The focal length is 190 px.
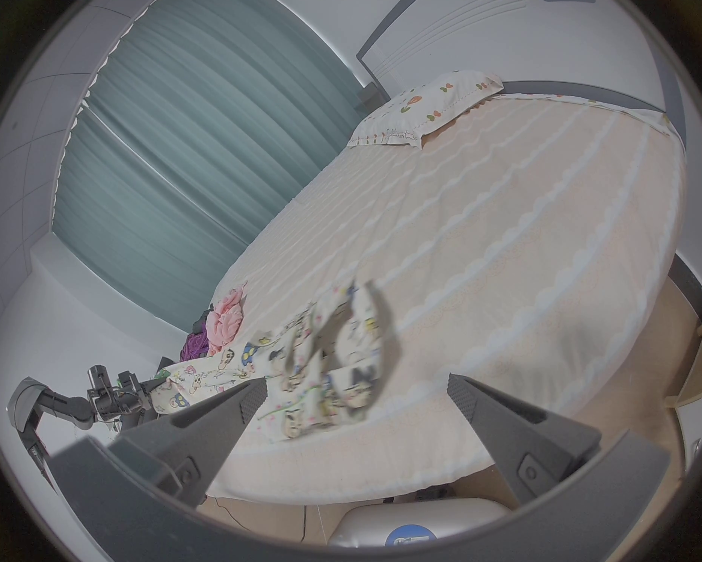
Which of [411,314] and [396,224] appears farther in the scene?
[396,224]

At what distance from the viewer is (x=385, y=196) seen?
401 mm

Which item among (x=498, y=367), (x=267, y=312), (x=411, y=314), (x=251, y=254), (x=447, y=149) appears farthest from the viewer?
(x=251, y=254)

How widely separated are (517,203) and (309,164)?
62.89 inches

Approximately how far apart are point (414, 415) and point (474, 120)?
0.615 metres

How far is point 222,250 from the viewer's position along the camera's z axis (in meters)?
1.650

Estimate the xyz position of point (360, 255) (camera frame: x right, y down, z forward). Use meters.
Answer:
(0.017, -0.044, 0.340)

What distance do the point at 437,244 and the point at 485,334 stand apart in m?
0.132

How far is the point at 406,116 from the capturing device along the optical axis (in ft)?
1.430

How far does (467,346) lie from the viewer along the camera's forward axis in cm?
15.4

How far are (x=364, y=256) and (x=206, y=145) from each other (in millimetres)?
1717

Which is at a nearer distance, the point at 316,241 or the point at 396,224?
the point at 396,224

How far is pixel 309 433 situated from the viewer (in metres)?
0.197

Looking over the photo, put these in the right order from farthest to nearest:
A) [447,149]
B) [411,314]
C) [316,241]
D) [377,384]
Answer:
[316,241] → [447,149] → [411,314] → [377,384]

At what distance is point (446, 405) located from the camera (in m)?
0.136

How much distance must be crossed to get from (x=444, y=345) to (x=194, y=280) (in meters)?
2.345

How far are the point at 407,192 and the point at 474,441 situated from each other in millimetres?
390

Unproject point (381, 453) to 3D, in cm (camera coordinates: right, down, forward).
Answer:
(2.8, 16.1, 14.3)

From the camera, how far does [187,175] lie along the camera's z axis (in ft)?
3.877

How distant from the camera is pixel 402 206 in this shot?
33.8 centimetres

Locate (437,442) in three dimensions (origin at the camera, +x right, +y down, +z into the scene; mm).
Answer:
(71, 133, 124)

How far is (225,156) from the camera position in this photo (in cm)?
120.8

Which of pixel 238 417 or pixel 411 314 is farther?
pixel 411 314
